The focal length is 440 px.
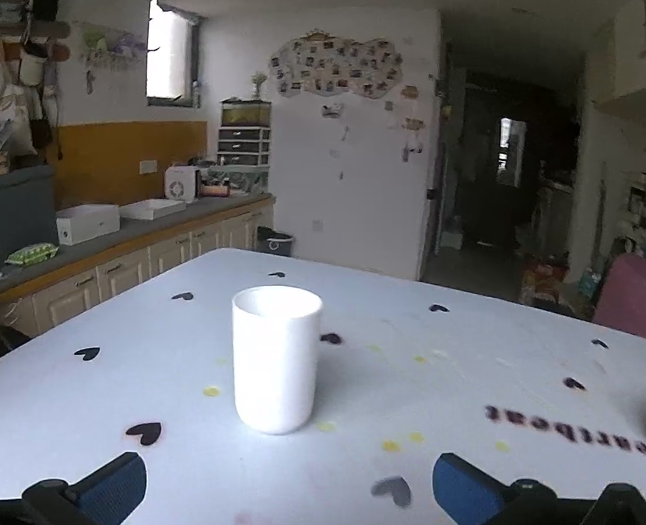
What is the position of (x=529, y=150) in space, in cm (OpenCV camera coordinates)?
(211.2, -123.9, 405.2)

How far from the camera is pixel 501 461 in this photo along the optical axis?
0.29 meters

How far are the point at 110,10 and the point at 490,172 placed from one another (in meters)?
3.65

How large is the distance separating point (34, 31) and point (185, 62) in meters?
1.40

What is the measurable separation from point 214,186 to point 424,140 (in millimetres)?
1370

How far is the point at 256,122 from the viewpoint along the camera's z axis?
113.57 inches

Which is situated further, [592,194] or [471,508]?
[592,194]

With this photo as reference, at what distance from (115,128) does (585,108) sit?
284.6 cm

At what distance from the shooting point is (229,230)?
8.401ft

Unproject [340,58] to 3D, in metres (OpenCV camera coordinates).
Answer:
(0.138, -1.385, 2.707)

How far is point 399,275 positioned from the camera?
2952 millimetres

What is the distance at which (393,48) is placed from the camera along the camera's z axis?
2585 mm

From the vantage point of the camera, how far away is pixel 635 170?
6.848 feet

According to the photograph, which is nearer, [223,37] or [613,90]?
[613,90]

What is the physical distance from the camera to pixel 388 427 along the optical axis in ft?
1.07

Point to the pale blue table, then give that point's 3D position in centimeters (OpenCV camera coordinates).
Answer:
(495,373), at (18.5, 11.0, 42.7)

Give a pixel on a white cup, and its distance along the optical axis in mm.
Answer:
(276, 359), 283 mm

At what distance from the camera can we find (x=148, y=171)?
2552 millimetres
